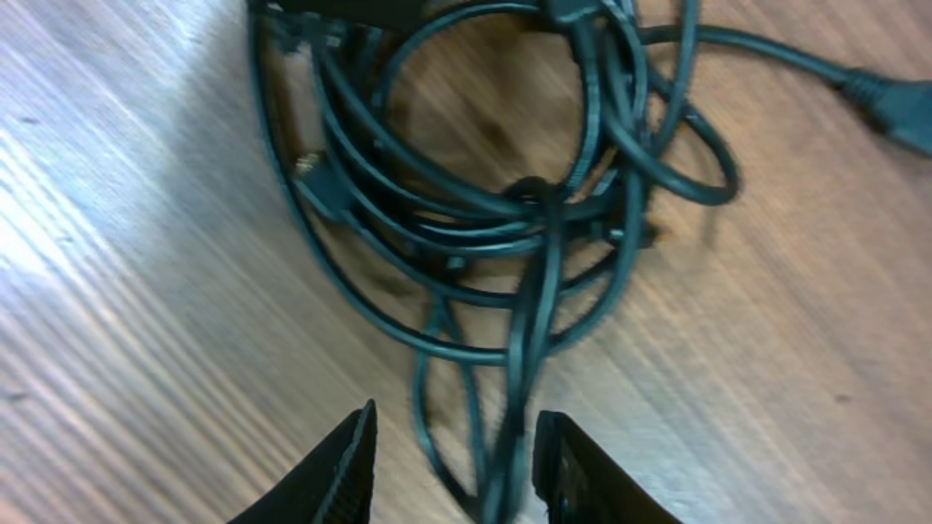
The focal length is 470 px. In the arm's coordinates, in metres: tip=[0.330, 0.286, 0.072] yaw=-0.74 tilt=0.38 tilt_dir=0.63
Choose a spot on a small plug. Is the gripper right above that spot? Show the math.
Small plug: at (891, 101)
Spot straight below the gripper: (447, 354)
Offset right in the image ~ 0.155 m
Offset up in the image ~ 0.086 m
Image right, in the arm's axes = (cos(yaw), sin(yaw)) = (cos(-0.74), sin(-0.74)) = (0.738, -0.674)
Image up, in the arm's axes = (-sin(yaw), cos(yaw)) = (0.674, 0.738)
Move = offset right * image right + offset up * image up = 0.155 * (0.738, -0.674) + 0.086 * (0.674, 0.738) = (0.172, -0.041) m
Goal = tip + move = (0.330, 0.286) + (0.172, -0.041) = (0.502, 0.245) m
Distance to move = sqrt(0.172**2 + (-0.041)**2) = 0.177 m
Lined up (within 0.02 m)? 0.177 >= 0.02, so no
